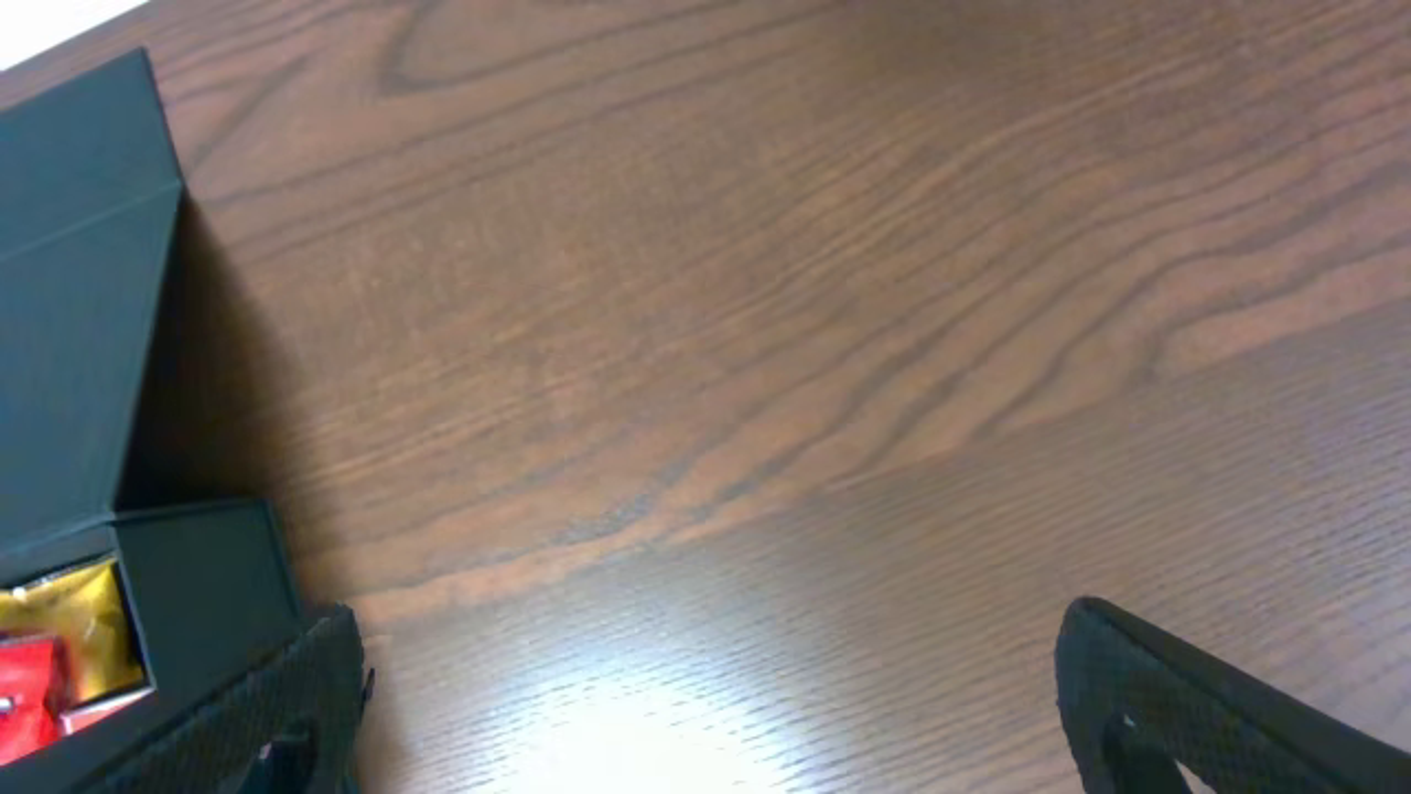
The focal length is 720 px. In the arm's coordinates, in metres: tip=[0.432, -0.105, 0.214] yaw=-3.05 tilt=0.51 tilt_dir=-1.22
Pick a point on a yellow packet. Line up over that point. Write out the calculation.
Yellow packet: at (67, 605)
Where the gripper would land: (772, 502)
Gap right in the image ≈ -0.330 m
Gap up in the image ≈ -0.054 m
Image right, in the arm's axes = (cos(yaw), sin(yaw)) = (cos(-3.05), sin(-3.05)) = (-0.996, -0.091)
Image up, in the arm's axes = (-sin(yaw), cos(yaw)) = (0.091, -0.996)
Move = gap right × image right + gap up × image up = -0.330 × (-0.996, -0.091) + (-0.054) × (0.091, -0.996) = (0.324, 0.084) m
Target = tip + move = (0.432, -0.105) + (0.324, 0.084) = (0.756, -0.021) m
Distance to move = √(0.324² + 0.084²) = 0.335 m
Already lined up (within 0.02 m)? 0.335 ≥ 0.02, so no
